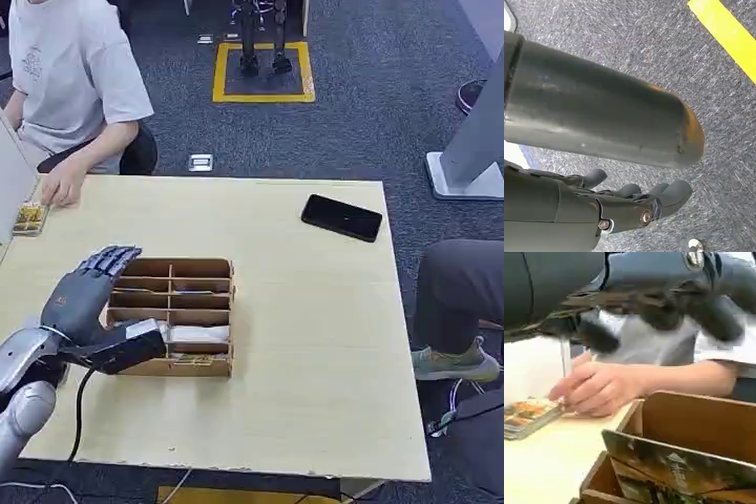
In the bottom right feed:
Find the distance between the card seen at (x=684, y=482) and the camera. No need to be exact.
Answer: Around 128 mm
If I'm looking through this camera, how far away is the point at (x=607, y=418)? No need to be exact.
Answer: Around 522 mm
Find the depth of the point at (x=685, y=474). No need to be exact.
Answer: Around 125 mm
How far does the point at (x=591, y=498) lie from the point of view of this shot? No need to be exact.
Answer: Around 154 mm
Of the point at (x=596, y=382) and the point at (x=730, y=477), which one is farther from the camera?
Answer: The point at (x=596, y=382)
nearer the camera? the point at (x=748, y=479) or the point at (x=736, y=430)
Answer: The point at (x=748, y=479)
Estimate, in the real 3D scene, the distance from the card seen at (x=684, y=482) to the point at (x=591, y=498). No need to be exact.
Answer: Around 42 mm
